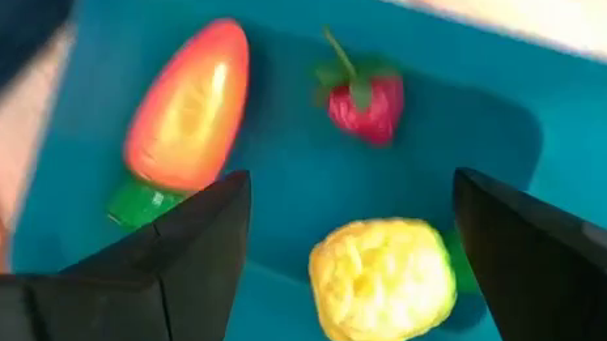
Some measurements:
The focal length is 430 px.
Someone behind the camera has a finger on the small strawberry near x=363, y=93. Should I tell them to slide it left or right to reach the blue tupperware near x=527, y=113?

right

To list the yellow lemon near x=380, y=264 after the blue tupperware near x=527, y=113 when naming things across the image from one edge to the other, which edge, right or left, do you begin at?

right

